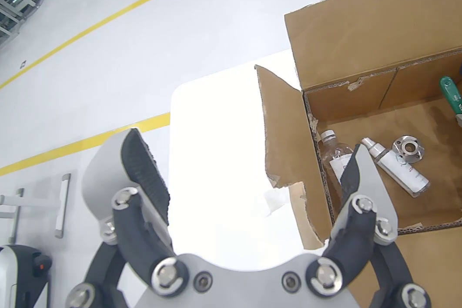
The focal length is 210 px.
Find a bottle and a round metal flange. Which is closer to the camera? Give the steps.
Bottle: at (413, 182), depth ~ 36.6 cm
Round metal flange: at (407, 147), depth ~ 41.1 cm
Depths: 36.6 < 41.1
Answer: bottle
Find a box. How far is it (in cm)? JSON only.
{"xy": [372, 52], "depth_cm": 31.5}
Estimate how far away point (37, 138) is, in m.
1.929
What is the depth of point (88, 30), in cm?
223.5
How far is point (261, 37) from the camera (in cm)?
142.2
